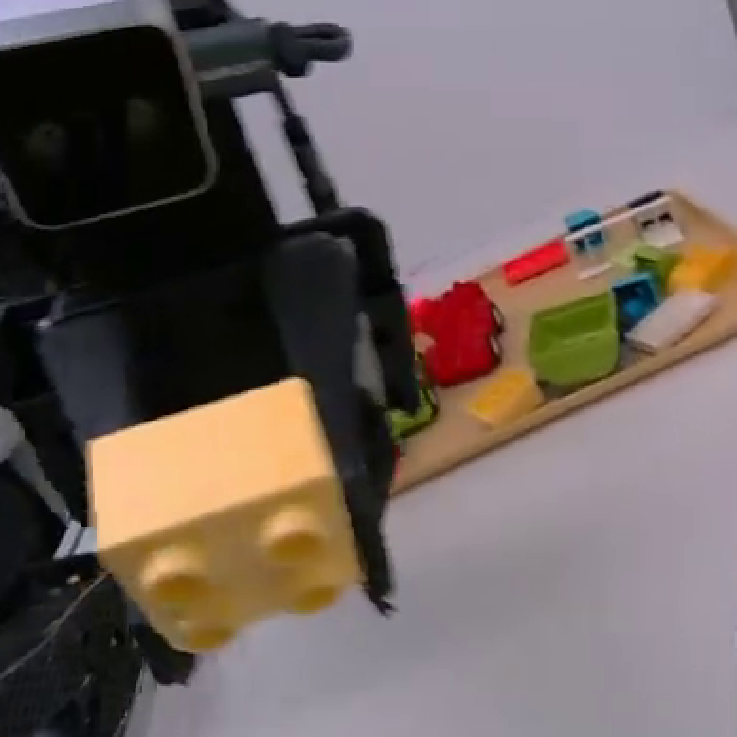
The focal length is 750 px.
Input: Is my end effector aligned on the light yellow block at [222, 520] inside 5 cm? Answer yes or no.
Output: yes
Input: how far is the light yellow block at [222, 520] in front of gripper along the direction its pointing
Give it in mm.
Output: 10
